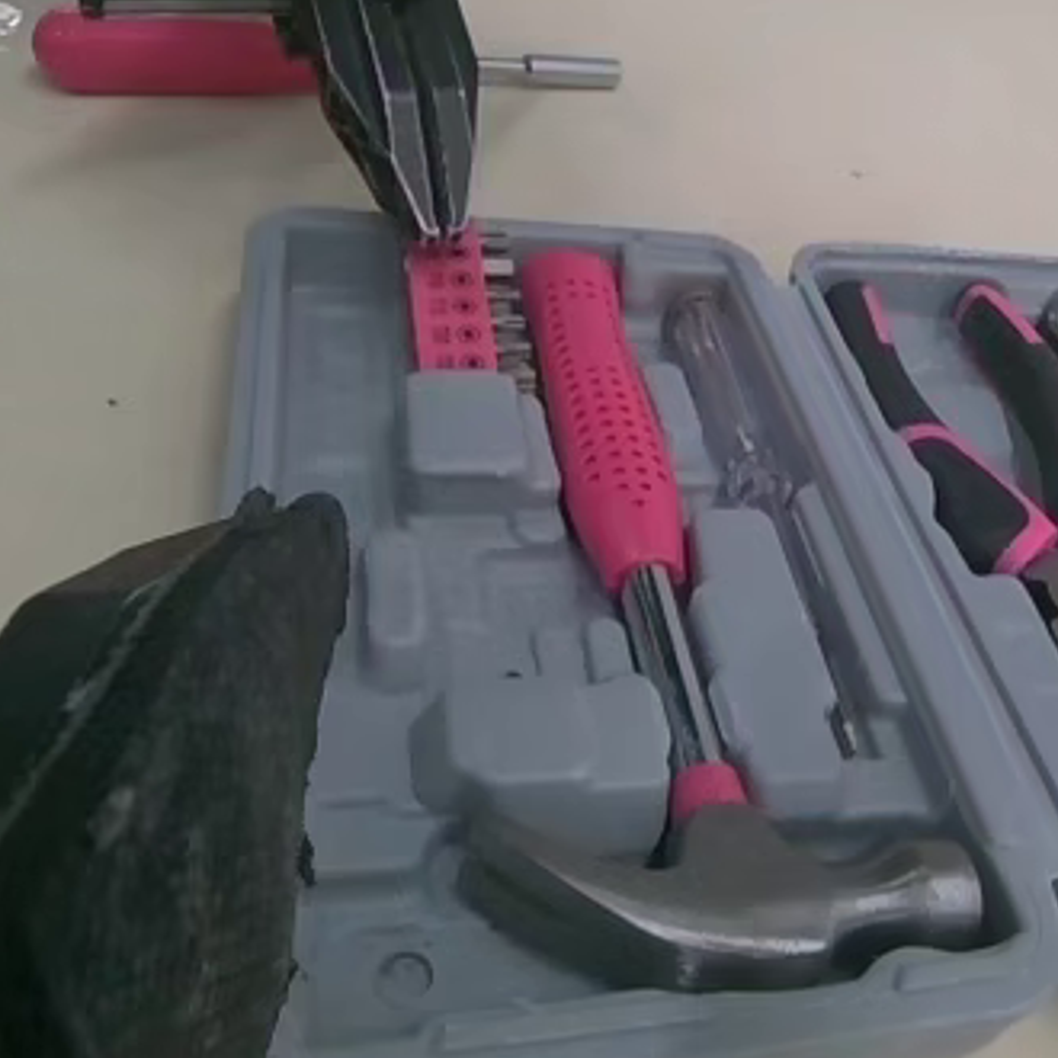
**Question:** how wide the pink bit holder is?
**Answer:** 17 millimeters.

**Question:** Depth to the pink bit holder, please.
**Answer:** 266 millimeters.

